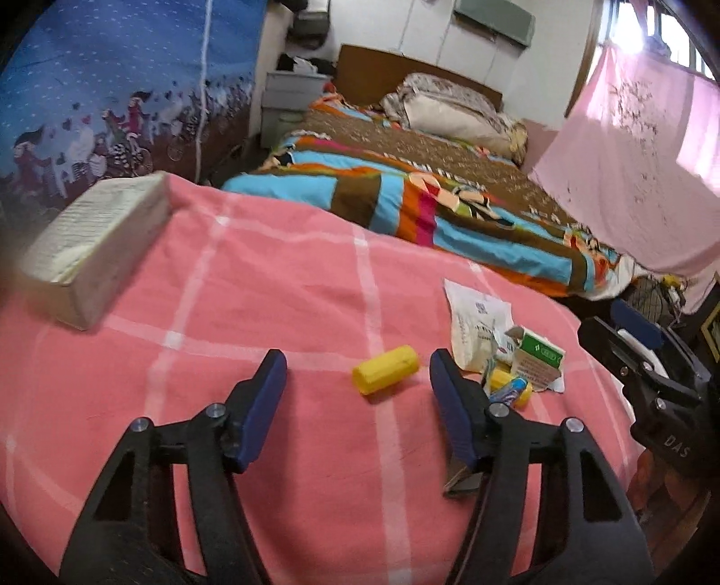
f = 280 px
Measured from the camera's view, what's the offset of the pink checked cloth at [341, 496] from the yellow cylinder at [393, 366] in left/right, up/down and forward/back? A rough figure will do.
0.02 m left, 0.04 m down, 0.03 m back
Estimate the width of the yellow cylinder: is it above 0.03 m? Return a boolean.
false
